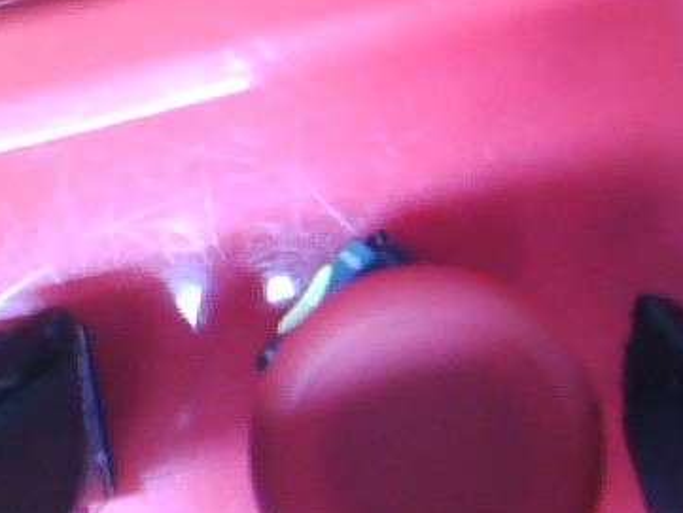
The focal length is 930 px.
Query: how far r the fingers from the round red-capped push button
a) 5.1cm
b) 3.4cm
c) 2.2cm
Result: c
